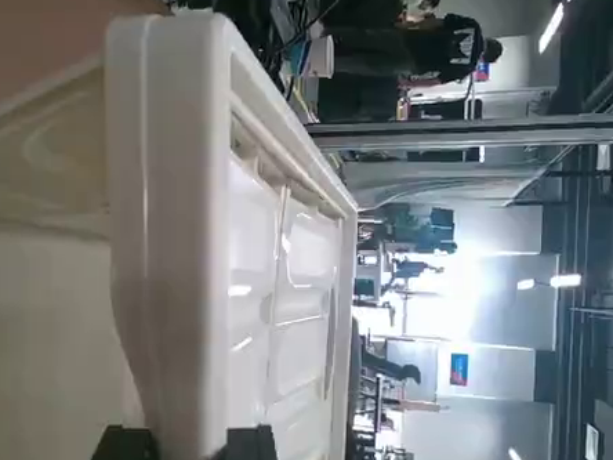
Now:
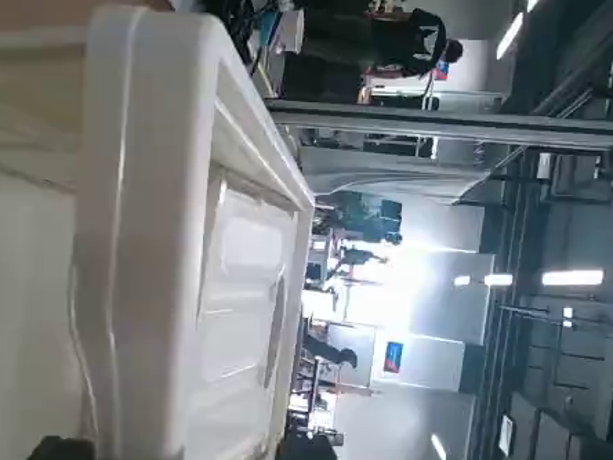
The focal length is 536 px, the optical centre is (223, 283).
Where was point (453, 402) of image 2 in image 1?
[529, 413]
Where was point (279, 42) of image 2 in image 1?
[311, 69]
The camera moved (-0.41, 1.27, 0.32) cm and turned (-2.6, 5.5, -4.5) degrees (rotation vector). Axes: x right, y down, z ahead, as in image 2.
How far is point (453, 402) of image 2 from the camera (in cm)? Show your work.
Match in image 1: (529, 413)
Lens distortion: small
With the camera's turn undone = (529, 413) rotated by (2.6, -5.5, 4.5) degrees = (452, 402)
Parallax in x = 452 - 453 = -1 px, too small to triangulate
Depth by eye ~ 674.9 cm
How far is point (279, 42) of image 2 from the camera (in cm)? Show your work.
Match in image 1: (311, 69)
Lens distortion: small
With the camera's turn undone = (311, 69) rotated by (2.6, -5.5, 4.5) degrees = (278, 49)
Parallax in y = 49 - 42 = 7 px, too small to triangulate
Depth by eye ~ 94.9 cm
